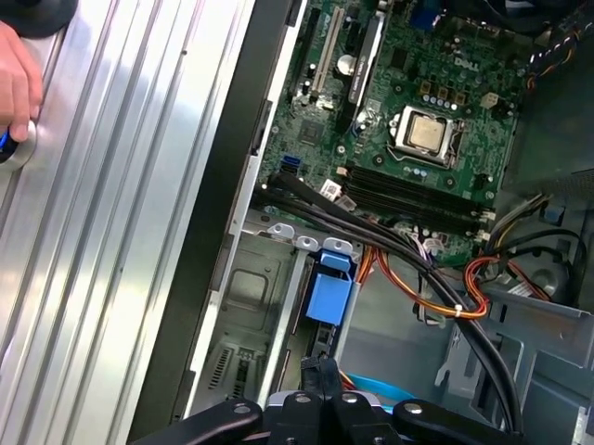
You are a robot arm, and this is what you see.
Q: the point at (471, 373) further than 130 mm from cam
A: Yep
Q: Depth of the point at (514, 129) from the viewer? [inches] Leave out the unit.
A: 15.2
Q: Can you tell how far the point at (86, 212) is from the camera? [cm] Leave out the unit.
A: 35.9
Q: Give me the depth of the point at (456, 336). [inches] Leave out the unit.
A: 12.7
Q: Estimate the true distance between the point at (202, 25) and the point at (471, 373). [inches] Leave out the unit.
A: 16.6
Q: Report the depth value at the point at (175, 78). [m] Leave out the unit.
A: 0.369
